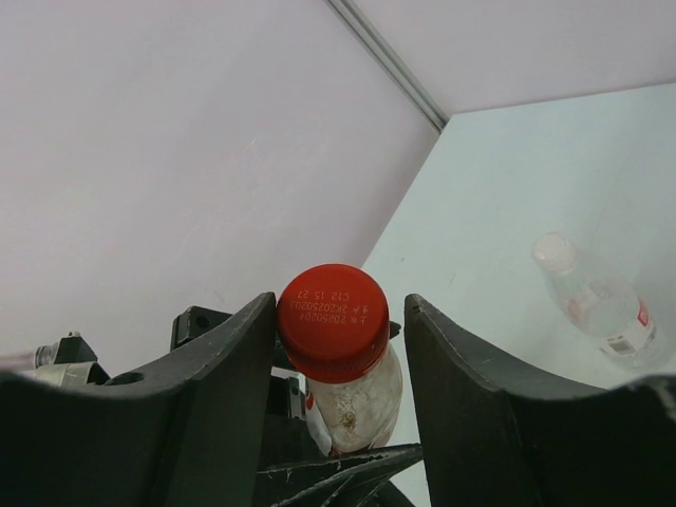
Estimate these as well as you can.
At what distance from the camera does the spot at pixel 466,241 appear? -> around 726 millimeters
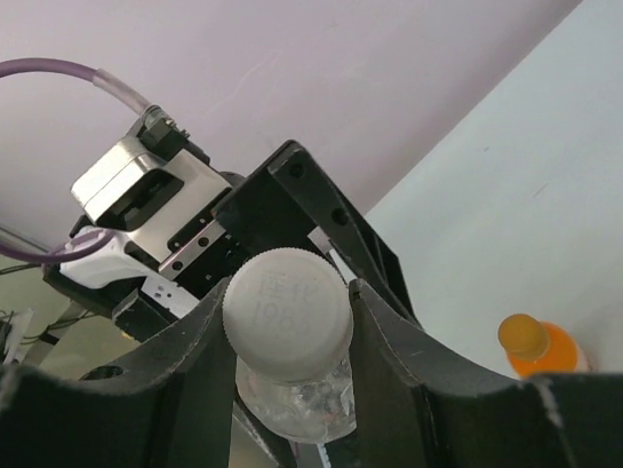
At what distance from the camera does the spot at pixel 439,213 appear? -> around 743 millimeters
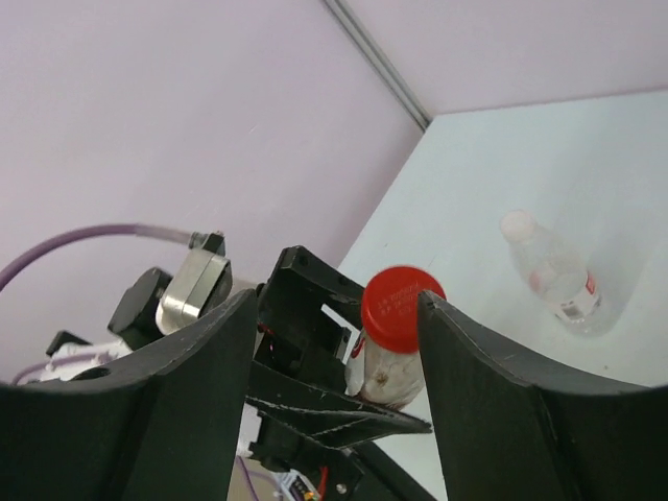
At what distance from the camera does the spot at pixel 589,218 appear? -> around 595 millimeters
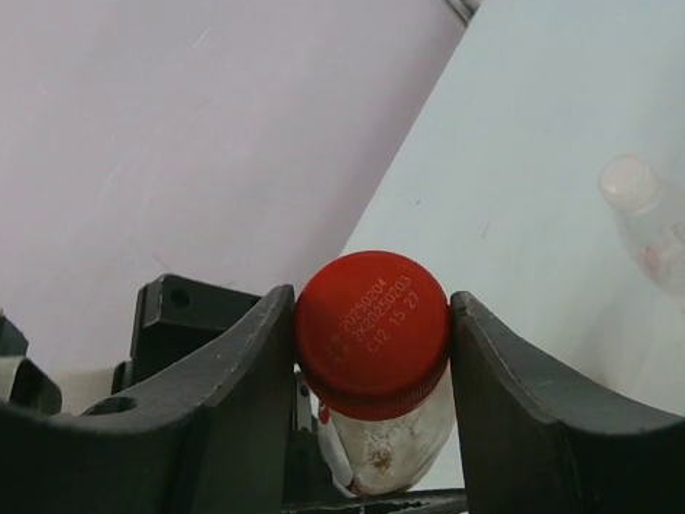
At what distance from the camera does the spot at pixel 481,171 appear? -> around 747 millimeters
